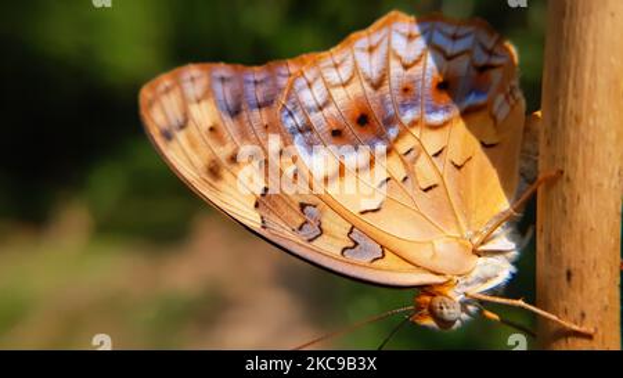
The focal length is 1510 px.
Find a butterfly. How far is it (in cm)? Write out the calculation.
Location: (364, 157)
Edge pixels: (140, 103), (530, 190)
Size in pixels = sqrt((530 - 140)^2 + (190 - 103)^2) = 400 px
True size ≈ 3.5 cm
Depth = focal length * true size / size in pixels = 1510 * 3.5 / 400 = 13.2 cm
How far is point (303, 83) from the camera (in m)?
0.136
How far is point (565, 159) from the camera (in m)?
0.109
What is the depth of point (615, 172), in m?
0.109
